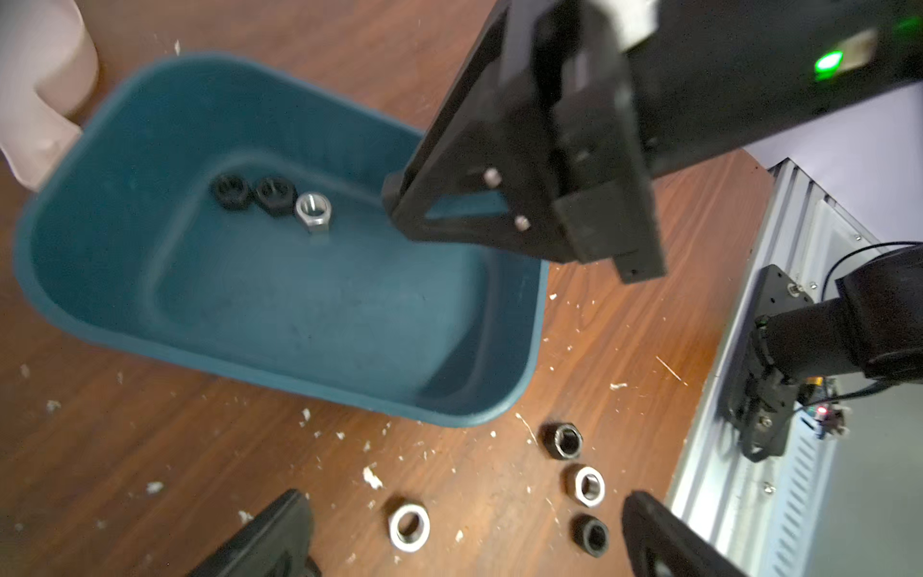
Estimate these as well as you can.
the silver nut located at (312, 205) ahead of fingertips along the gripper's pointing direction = 18.7 centimetres
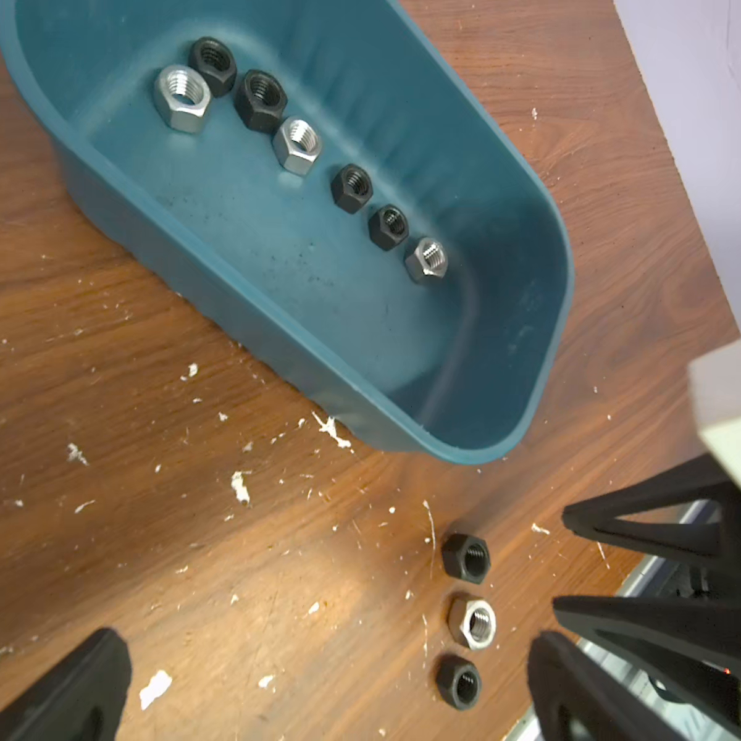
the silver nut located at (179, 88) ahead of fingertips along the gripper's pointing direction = 18.7 centimetres
